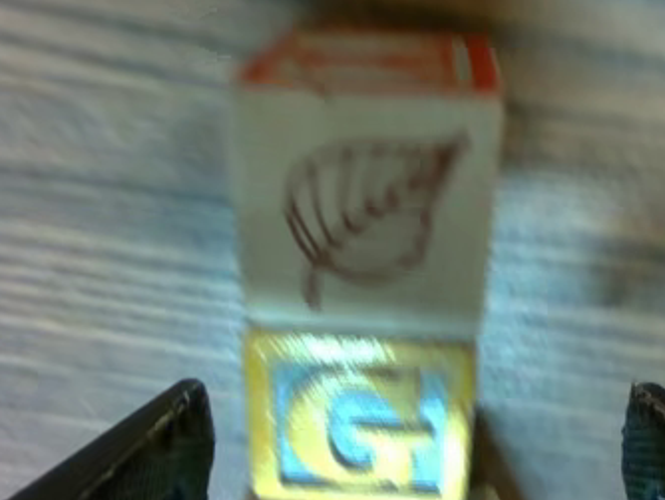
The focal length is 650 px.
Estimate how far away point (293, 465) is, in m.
0.086
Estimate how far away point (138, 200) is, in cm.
10.7
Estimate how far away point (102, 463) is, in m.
0.067
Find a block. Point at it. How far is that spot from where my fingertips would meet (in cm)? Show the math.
Where the fingertips would meet: at (413, 417), depth ≈ 9.5 cm
Block: at (361, 399), depth ≈ 8.2 cm
Ahead = object depth - fingertip depth = 8.2 - 9.5 = -1.3 cm
Right of the fingertips ≈ -0.7 cm
Down from the fingertips ≈ -0.7 cm
Distance = √(ahead² + right² + down²) = √((-1.3)² + (-0.7)² + (-0.7)²) = 1.6 cm
